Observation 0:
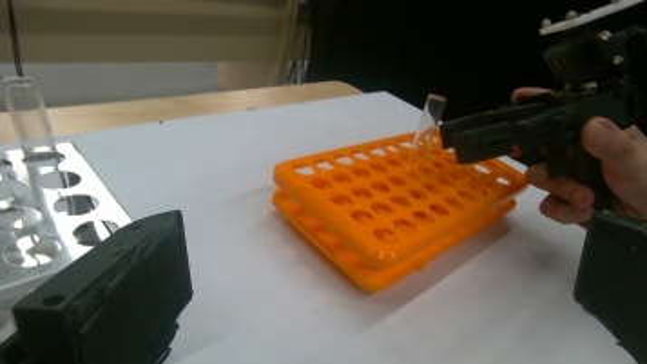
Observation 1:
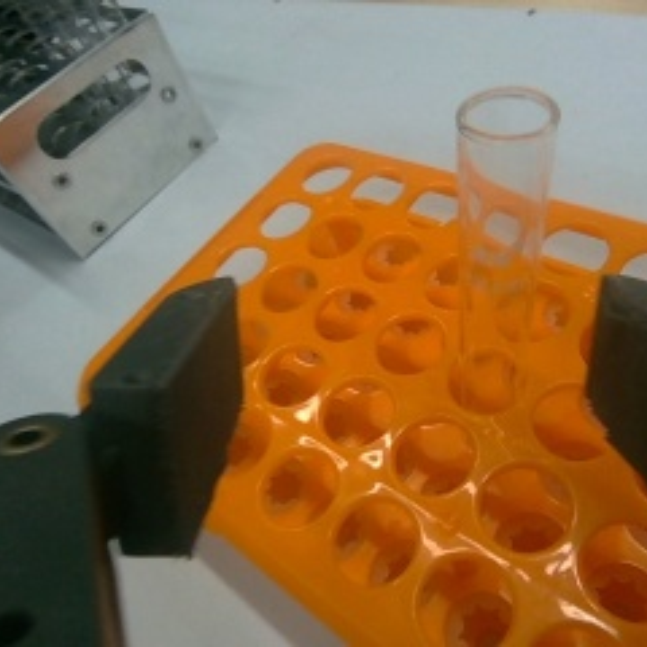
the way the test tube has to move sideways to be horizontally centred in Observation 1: left.
